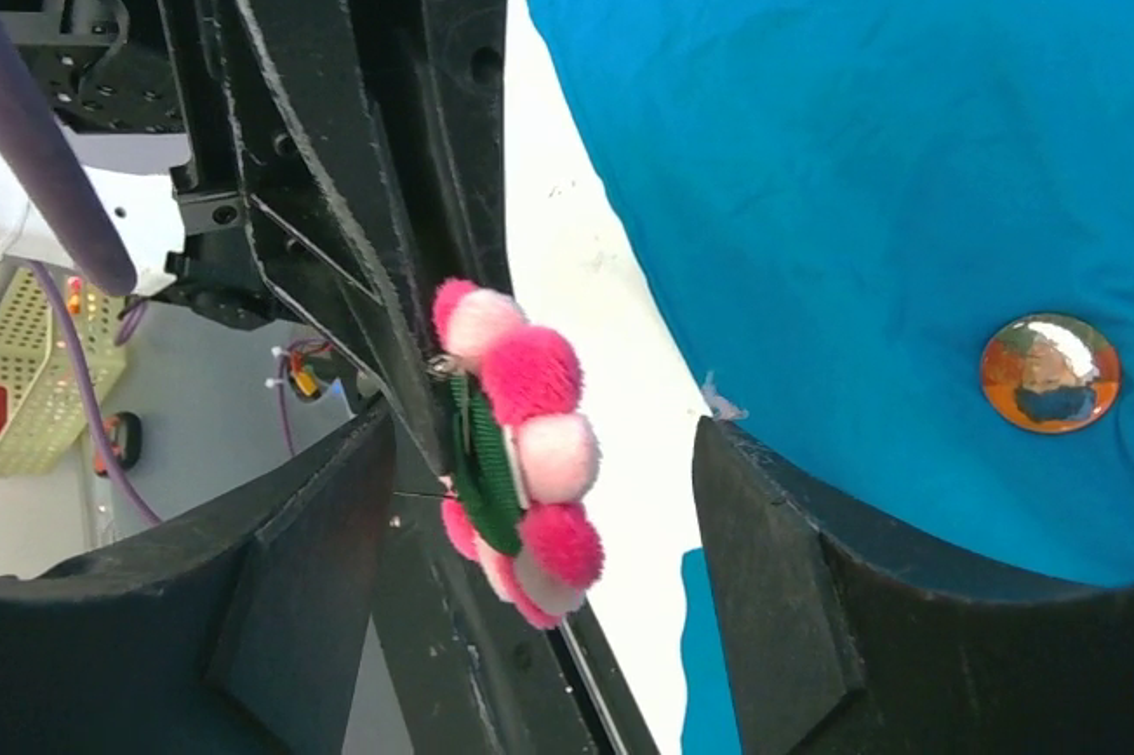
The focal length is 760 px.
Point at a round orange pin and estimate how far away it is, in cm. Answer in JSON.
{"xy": [1051, 362], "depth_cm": 27.3}
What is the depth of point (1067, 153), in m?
0.284
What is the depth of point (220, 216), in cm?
19.4
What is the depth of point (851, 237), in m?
0.334
